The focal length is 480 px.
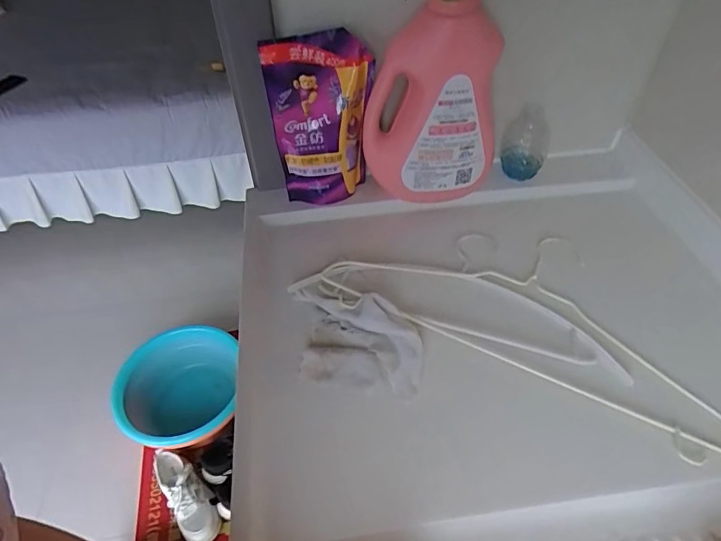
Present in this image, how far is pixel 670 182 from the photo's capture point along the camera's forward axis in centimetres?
63.0

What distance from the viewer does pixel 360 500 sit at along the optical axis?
50.7 cm

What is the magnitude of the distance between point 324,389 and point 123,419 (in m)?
1.087

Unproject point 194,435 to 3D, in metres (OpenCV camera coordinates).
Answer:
(-0.439, 0.438, 1.259)

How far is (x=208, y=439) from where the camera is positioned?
50.68 inches

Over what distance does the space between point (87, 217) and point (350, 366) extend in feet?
5.319

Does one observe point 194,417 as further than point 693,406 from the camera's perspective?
Yes

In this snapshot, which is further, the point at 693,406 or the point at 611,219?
the point at 611,219

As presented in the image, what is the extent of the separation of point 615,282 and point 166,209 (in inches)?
63.13

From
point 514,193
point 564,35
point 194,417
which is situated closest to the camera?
point 564,35

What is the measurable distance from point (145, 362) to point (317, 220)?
3.492ft

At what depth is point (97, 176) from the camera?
160.4cm

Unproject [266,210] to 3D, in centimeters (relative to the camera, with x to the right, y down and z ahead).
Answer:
(-13.6, -8.6, 68.5)

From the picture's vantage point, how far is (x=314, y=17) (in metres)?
0.701

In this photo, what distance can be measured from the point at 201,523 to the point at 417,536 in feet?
3.228

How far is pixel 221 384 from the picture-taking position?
1.524m

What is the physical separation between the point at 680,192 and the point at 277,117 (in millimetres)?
528

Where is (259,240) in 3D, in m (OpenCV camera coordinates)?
(-0.141, -0.042, 0.662)

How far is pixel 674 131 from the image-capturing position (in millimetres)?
740

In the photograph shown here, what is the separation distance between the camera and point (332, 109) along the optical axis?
598 millimetres

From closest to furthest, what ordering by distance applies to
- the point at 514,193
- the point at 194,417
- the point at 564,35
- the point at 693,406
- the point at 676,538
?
the point at 676,538, the point at 693,406, the point at 564,35, the point at 514,193, the point at 194,417

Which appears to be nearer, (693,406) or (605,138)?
(693,406)

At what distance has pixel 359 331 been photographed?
51.5 cm
